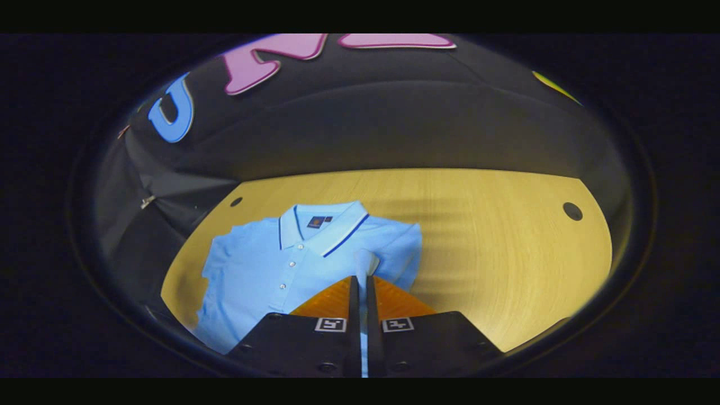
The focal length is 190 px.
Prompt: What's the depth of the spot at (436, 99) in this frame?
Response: 240 mm.

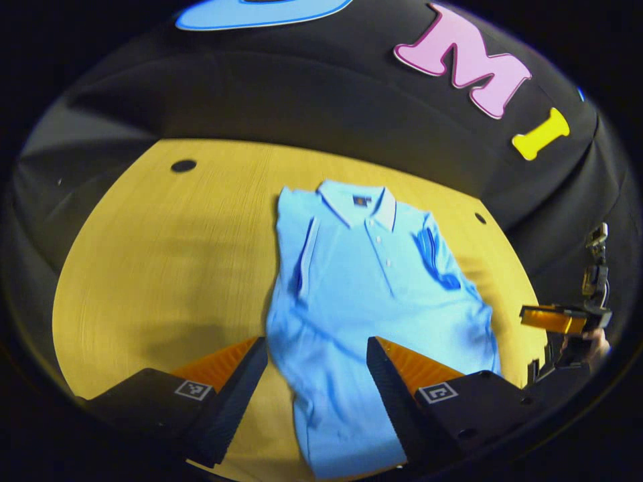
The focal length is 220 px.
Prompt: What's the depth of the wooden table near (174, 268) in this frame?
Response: 221 mm.

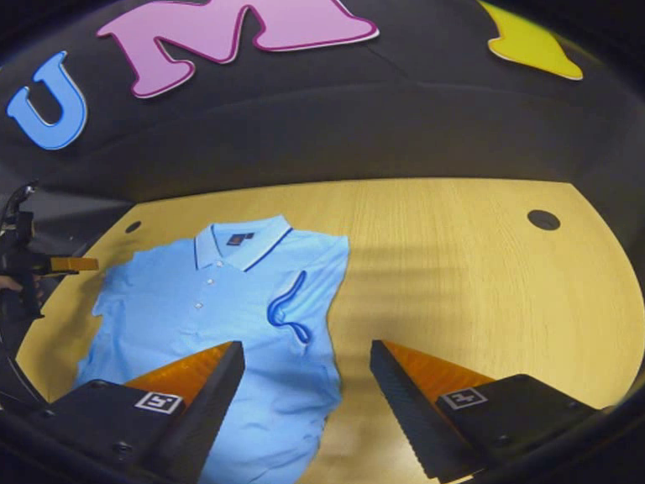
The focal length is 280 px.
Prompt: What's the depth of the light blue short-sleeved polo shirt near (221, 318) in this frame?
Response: 326 mm.

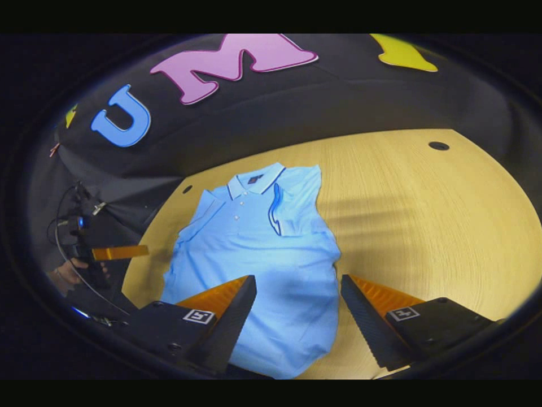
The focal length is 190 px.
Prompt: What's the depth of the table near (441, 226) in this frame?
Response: 197 mm.

